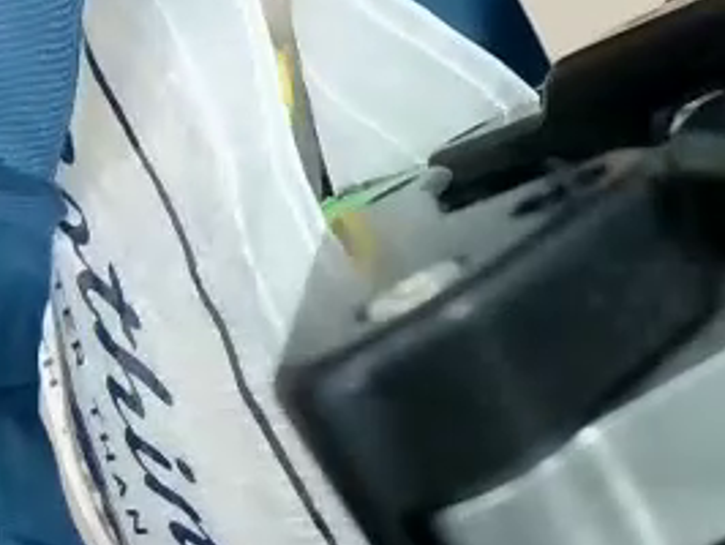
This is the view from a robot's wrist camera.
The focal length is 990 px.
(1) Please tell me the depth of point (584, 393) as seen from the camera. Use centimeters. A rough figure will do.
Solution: around 7 centimeters
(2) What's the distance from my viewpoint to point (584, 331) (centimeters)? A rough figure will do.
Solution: around 7 centimeters
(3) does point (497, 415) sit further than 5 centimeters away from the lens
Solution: yes
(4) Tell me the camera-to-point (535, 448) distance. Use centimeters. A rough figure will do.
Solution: around 7 centimeters
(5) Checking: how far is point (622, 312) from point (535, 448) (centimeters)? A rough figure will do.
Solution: around 1 centimeter
